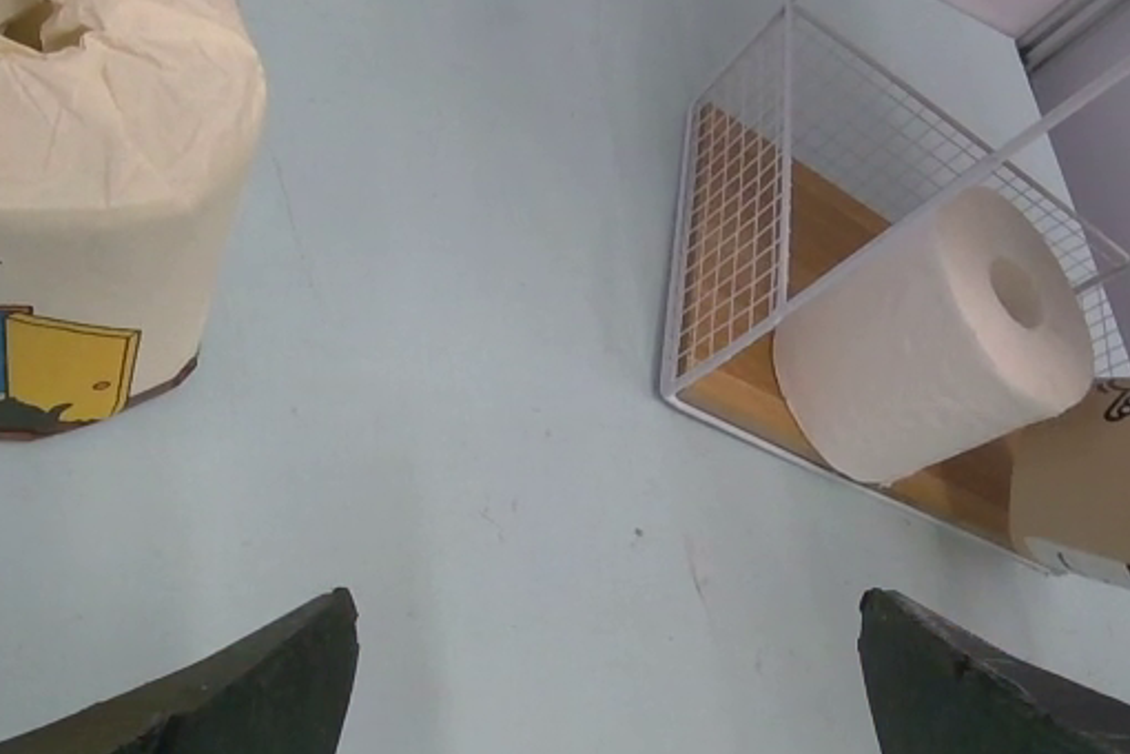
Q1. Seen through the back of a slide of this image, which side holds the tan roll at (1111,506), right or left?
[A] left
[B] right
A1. A

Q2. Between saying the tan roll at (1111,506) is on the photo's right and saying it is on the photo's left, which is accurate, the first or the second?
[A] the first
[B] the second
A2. A

